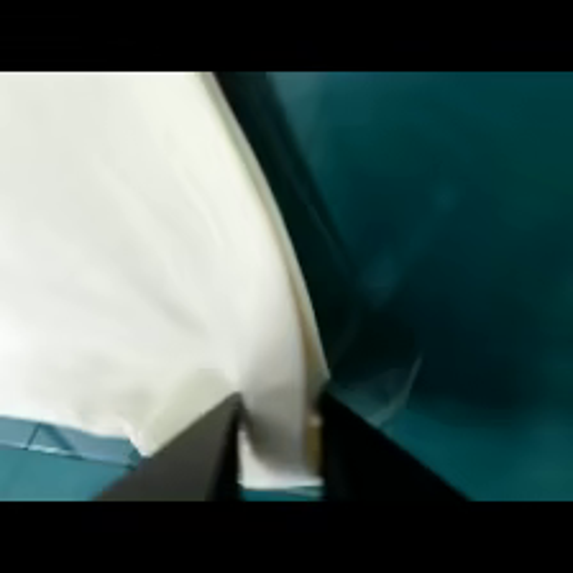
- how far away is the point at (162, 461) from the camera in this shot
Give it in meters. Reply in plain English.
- The depth of the point at (162, 461) is 0.119m.
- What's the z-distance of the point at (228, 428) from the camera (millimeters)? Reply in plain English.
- Measured from the camera, the point at (228, 428) is 138mm away.
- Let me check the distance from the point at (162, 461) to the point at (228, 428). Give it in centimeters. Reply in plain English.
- Straight-line distance, the point at (162, 461) to the point at (228, 428): 2.3cm.
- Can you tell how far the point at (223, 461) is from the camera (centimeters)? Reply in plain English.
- The distance from the camera to the point at (223, 461) is 12.3cm.
